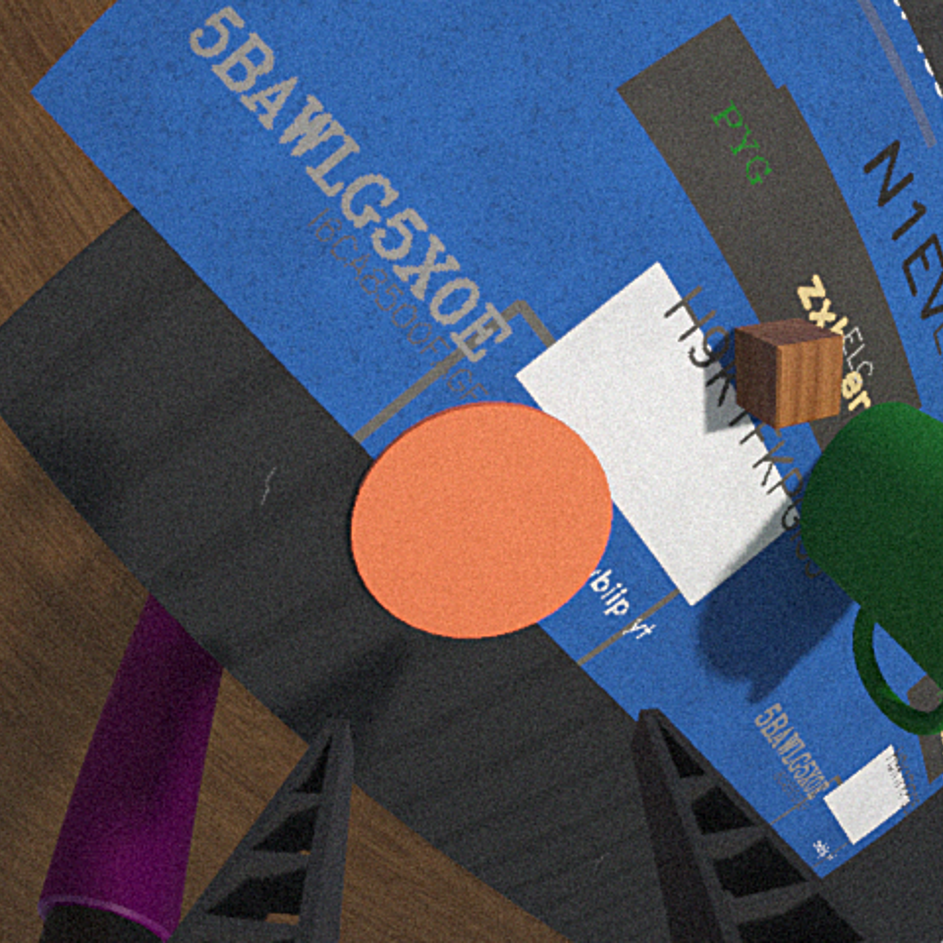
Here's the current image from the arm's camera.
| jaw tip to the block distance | 13.9cm |
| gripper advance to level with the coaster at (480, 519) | 9.1cm |
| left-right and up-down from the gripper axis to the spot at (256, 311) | left 6.6cm, up 7.4cm |
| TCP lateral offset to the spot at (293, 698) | left 7.1cm |
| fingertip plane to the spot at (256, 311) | 8.9cm |
